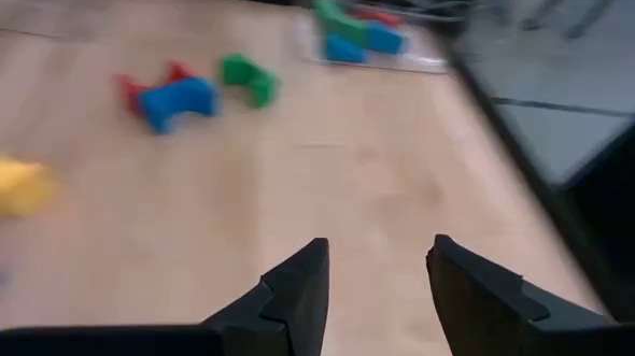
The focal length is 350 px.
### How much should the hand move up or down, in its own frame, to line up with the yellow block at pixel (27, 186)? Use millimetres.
Go 26 mm down.

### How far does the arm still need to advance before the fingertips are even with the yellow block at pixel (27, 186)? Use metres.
Close to 0.132 m.

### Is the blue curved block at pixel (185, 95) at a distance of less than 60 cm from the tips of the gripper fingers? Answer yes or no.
yes

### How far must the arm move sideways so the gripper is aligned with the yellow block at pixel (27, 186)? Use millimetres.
My estimate is 235 mm left.

